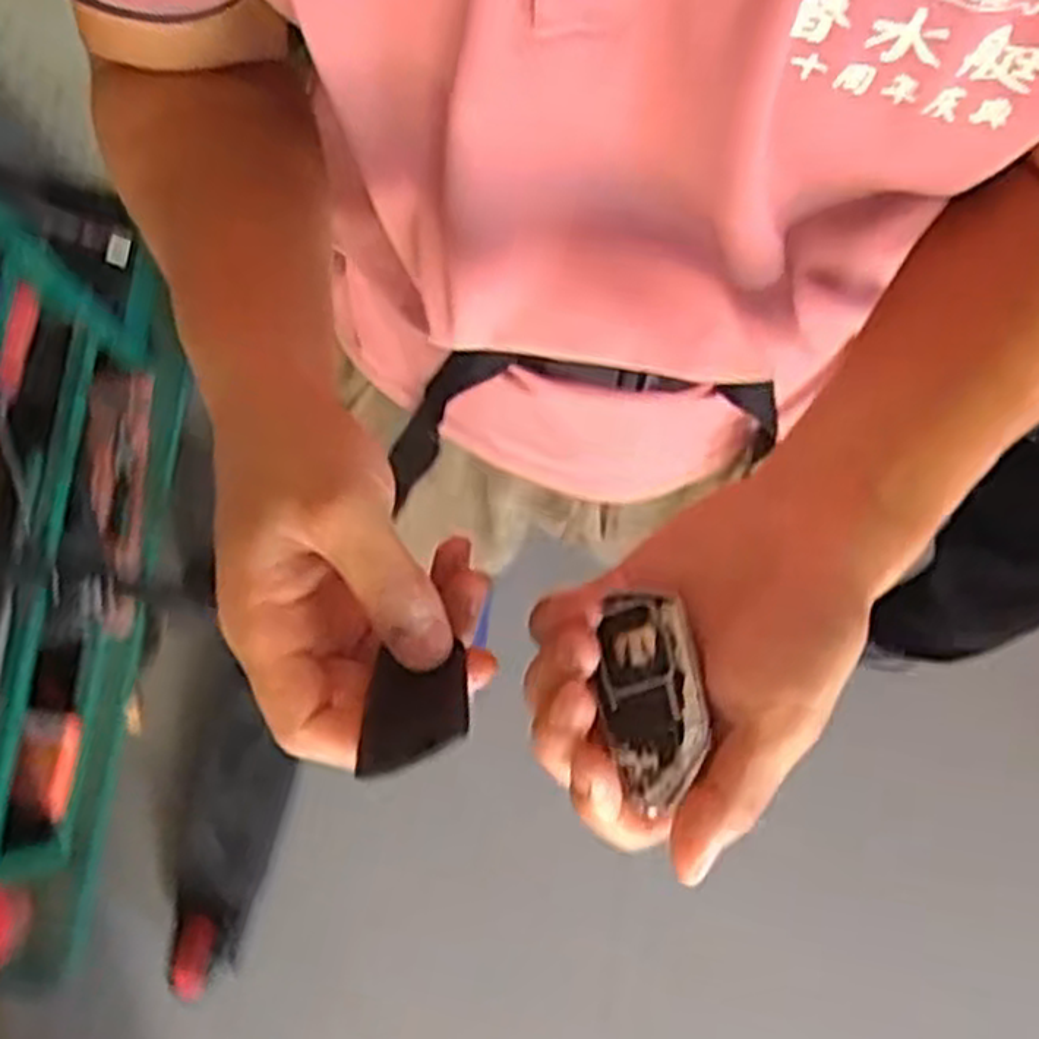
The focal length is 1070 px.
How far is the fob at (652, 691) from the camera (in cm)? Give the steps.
Edge pixels: (628, 592), (671, 812)
True size ≈ 7.4 cm
Size in pixels = √((671 − 628)² + (812 − 592)²) = 224 px
Depth = focal length × true size ÷ size in pixels = 1070 × 7.4 ÷ 224 = 35.3 cm
